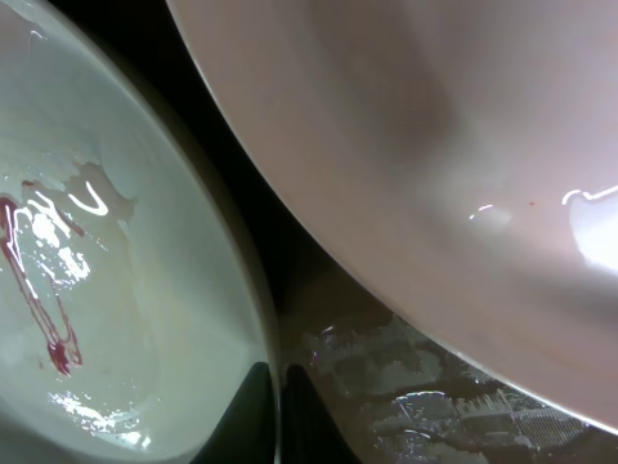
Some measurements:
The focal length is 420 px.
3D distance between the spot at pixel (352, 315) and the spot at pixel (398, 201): 38 mm
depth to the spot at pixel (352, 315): 104 mm
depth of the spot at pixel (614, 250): 75 mm
